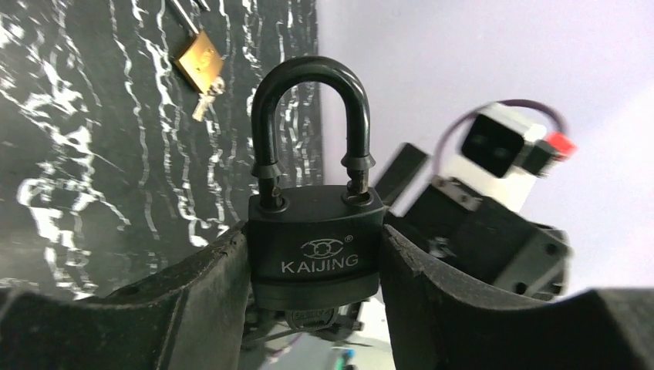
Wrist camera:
### Jaw opening for the black padlock marked KAIJING?
42 millimeters

### Tell me how long the black padlock marked KAIJING is, end to end.
96 millimeters

### What depth would a depth sensor at the camera report for the small silver key @ x=217, y=90?
408 millimeters

### What's the z-distance of the black padlock marked KAIJING from the camera?
122 millimeters

